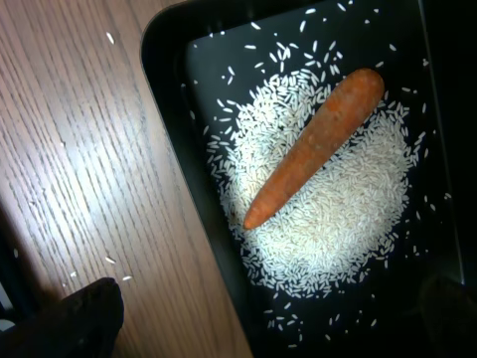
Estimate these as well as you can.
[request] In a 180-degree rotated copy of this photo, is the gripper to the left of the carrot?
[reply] no
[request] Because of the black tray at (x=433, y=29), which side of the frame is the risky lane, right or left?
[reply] right
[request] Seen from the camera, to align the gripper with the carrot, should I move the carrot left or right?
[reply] left
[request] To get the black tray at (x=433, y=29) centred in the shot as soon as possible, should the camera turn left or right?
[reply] right
